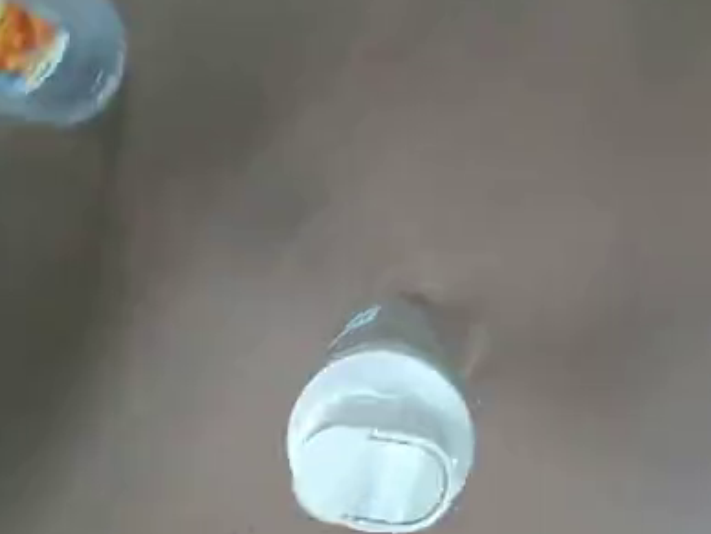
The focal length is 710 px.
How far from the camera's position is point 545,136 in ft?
1.414

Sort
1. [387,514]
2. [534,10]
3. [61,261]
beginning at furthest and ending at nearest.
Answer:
[61,261], [534,10], [387,514]

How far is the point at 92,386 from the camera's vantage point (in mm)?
459

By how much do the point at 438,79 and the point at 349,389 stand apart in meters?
0.267

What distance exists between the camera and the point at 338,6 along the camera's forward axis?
0.438 metres

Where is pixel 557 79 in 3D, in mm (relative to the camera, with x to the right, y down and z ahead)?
(122, -112, 429)

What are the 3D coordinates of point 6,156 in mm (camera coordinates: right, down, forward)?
(-213, -66, 457)

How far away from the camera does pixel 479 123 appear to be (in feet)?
1.423

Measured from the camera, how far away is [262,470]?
45.3cm

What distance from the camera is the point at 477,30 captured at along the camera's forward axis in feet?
1.417

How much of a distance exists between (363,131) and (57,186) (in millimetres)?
191

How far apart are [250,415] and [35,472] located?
0.146m

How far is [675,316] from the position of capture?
42.9cm

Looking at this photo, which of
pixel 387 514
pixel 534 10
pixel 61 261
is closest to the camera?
pixel 387 514

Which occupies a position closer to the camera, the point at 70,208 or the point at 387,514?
the point at 387,514

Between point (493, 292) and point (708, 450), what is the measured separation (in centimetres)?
17.3

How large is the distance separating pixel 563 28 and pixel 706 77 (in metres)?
0.092

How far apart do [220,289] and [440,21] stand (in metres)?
0.210

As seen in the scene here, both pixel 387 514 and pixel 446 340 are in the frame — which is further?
pixel 446 340

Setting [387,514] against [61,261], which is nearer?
[387,514]

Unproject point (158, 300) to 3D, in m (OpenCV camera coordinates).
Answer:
(-0.122, 0.021, 0.453)

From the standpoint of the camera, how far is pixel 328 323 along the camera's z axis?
44.6 cm

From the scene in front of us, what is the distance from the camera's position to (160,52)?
0.447 meters
